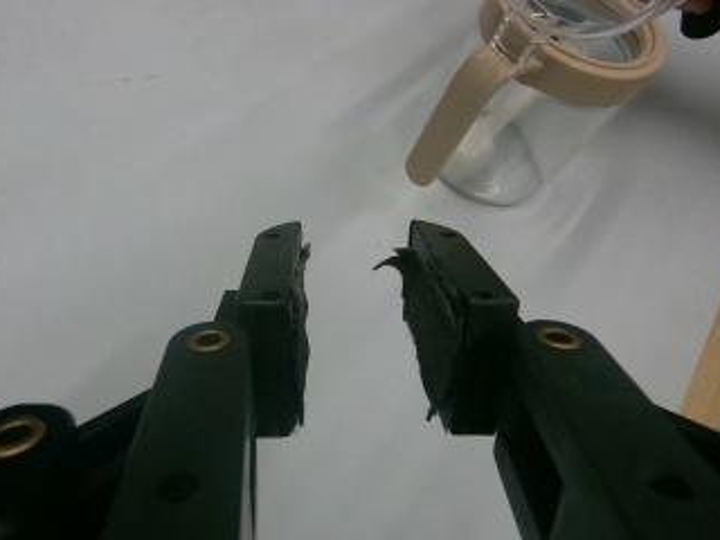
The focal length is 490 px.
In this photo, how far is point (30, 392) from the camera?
17.0cm

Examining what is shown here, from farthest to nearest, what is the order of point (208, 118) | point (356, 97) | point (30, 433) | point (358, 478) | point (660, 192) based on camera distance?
1. point (660, 192)
2. point (356, 97)
3. point (208, 118)
4. point (358, 478)
5. point (30, 433)

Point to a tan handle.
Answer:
(457,109)

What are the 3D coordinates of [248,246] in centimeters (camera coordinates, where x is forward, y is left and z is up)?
(22.5, 5.2, 1.1)

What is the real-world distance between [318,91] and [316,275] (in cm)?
12.3

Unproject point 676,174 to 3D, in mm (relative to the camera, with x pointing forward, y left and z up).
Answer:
(334, -206, 63)

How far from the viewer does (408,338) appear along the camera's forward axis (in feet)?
0.736

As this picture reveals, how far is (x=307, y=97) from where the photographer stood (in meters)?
0.281

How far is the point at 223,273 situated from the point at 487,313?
0.520ft

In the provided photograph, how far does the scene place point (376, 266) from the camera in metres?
0.236

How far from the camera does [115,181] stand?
0.222 meters

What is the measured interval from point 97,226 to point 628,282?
27.3 cm

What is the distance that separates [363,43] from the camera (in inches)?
12.52

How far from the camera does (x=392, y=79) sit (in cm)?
30.8

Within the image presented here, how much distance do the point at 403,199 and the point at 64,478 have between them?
0.226m

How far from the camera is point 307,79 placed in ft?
0.946

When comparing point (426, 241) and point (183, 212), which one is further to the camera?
point (183, 212)

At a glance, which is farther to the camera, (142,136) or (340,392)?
(142,136)
